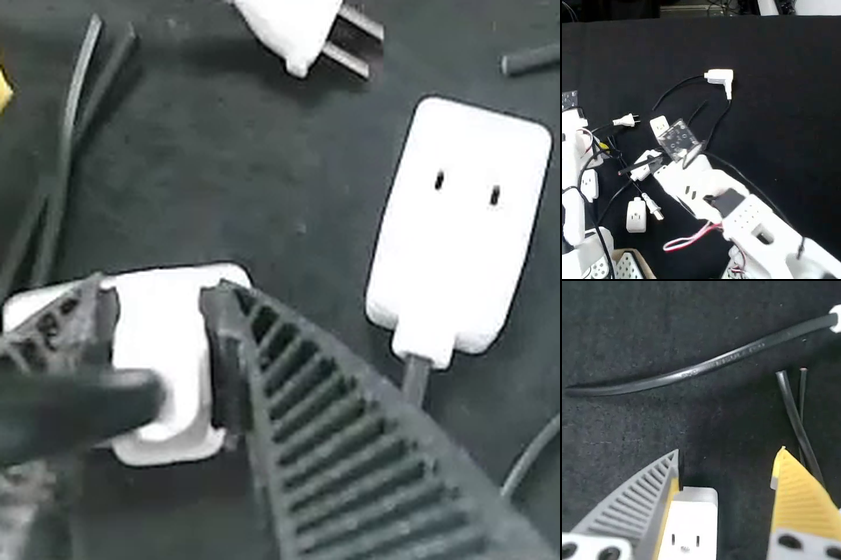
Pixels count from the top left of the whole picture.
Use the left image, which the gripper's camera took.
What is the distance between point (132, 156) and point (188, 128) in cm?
1.5

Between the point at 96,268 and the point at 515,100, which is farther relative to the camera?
the point at 515,100

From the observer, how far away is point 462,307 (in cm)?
19.8

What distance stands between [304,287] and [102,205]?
50 mm

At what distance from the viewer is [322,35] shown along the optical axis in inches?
9.03

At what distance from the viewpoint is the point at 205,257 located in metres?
0.219

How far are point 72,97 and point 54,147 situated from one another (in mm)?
13

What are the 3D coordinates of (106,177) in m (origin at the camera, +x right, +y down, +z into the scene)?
(-0.041, -0.024, 0.226)

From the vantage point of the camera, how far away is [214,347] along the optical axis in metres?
0.128

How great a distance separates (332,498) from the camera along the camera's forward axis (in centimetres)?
9.6

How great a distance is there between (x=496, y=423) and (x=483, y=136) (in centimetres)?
6.0

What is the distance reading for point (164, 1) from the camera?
248 mm

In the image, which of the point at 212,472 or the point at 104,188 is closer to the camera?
the point at 212,472

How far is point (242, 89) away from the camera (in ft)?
0.778

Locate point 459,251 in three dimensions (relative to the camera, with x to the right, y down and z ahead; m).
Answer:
(0.036, -0.006, 0.201)

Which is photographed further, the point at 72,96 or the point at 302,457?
the point at 72,96

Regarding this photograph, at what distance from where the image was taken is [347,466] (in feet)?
0.324

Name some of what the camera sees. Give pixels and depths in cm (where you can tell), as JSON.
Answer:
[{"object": "loose plug", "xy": [279, 5], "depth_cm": 23.0}, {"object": "small white two-prong plug", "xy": [175, 375]}, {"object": "white outlet socket", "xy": [462, 218], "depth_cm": 20.3}]
